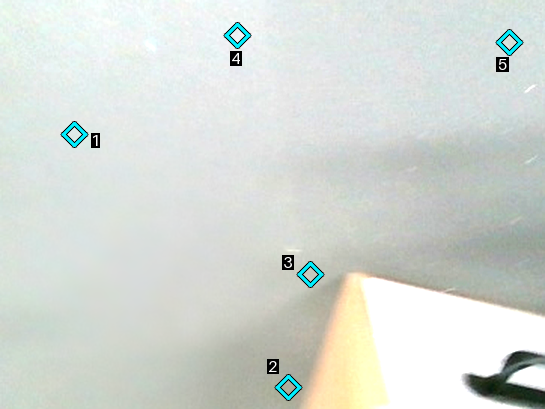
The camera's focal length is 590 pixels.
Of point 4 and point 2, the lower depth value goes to point 4.
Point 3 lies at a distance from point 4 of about 207 millimetres.
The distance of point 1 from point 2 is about 293 millimetres.
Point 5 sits 450 millimetres from the camera.
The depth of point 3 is 509 millimetres.
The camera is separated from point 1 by 485 millimetres.
